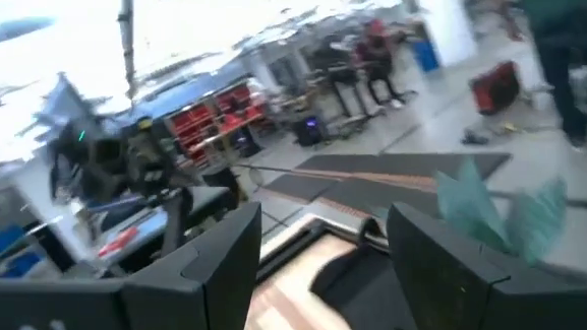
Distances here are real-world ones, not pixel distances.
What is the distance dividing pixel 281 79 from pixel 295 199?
2.171m

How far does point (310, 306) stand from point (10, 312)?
25.96 inches

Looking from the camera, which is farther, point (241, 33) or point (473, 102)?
point (241, 33)

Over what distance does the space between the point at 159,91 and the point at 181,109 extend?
15.36 inches

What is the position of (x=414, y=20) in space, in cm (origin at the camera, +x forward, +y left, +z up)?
(483.1, -178.8, 213.7)

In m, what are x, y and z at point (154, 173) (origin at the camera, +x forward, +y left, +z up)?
(0.626, 0.264, -0.015)

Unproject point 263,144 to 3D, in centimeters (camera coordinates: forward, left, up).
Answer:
(542.2, 48.4, 33.5)

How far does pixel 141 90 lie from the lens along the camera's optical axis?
15.533 ft

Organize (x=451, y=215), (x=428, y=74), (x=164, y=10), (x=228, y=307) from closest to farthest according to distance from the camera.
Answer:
(x=228, y=307) → (x=451, y=215) → (x=164, y=10) → (x=428, y=74)

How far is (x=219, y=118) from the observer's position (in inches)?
202.29

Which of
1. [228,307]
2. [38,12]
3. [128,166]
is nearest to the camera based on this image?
[228,307]

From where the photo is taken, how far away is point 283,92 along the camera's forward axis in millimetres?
5138

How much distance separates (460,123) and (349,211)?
1.646 m

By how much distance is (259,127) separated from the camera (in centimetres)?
525.7

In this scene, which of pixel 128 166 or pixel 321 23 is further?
pixel 321 23

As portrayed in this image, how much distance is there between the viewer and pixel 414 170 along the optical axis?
3033mm

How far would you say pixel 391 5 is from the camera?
480.4cm

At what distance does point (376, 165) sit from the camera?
355.8 cm

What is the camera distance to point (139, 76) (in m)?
4.669

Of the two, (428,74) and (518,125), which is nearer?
(518,125)

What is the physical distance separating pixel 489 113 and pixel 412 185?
4.211ft

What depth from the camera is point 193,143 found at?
5120 millimetres

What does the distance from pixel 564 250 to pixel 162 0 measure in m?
5.013
